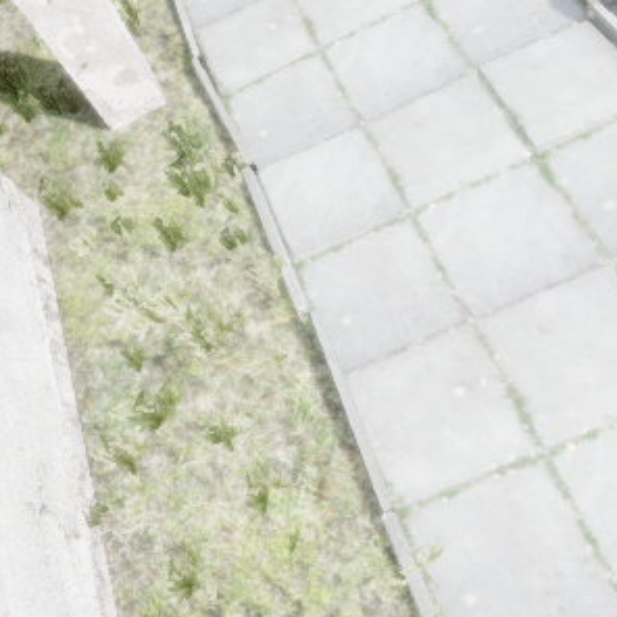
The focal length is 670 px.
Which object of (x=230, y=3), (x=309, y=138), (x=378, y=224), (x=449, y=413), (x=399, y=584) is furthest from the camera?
(x=230, y=3)

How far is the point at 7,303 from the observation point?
4.78 meters

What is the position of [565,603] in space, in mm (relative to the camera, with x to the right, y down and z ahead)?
(1447, 1680, 3914)

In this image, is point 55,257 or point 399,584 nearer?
point 399,584

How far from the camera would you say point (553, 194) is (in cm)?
499

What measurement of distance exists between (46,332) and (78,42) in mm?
2434

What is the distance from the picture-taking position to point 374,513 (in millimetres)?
4346

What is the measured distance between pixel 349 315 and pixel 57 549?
8.32ft

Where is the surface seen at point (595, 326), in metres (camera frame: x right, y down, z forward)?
(1.86, 0.12, 4.53)

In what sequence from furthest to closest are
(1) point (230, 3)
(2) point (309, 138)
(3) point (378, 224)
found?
(1) point (230, 3) > (2) point (309, 138) > (3) point (378, 224)

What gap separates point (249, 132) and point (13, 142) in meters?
2.59

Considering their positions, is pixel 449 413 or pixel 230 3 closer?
pixel 449 413

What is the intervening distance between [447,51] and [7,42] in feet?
16.1

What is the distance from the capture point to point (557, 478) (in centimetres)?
420

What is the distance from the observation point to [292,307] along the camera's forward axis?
16.7 feet

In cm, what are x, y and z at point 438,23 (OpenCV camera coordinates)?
(111, -248, 593)

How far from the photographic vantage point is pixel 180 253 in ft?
18.2

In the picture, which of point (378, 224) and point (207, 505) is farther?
point (378, 224)

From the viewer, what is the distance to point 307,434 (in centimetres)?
466

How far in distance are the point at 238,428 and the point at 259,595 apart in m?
1.13

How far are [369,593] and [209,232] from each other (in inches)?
120

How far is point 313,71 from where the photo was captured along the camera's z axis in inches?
238

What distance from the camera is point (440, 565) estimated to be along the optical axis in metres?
4.14
